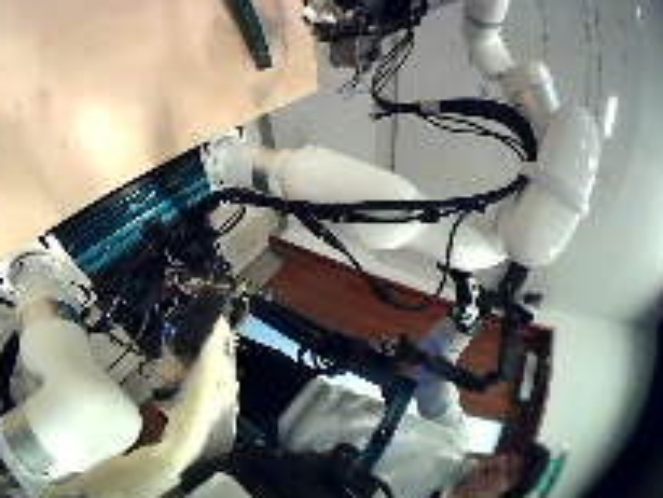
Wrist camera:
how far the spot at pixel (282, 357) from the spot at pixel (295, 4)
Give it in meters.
1.080 m

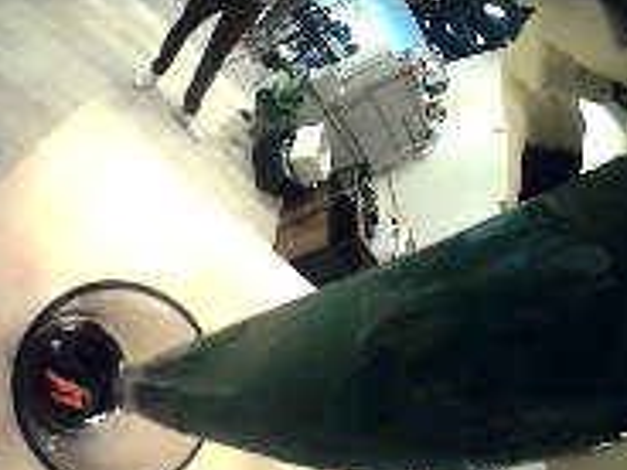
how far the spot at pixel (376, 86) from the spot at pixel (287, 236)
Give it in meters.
1.374 m

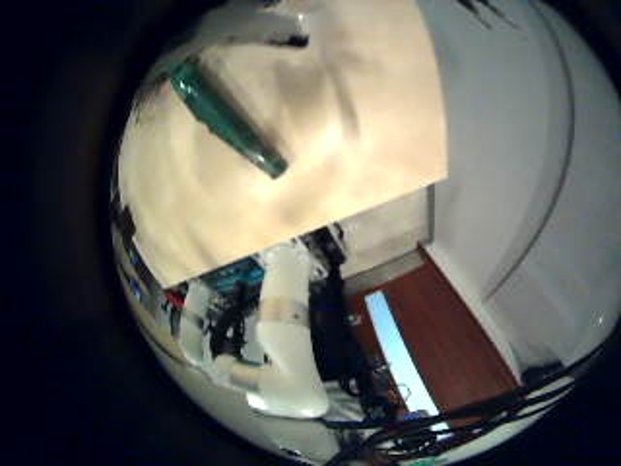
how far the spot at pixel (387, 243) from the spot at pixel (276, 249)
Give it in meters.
1.199 m

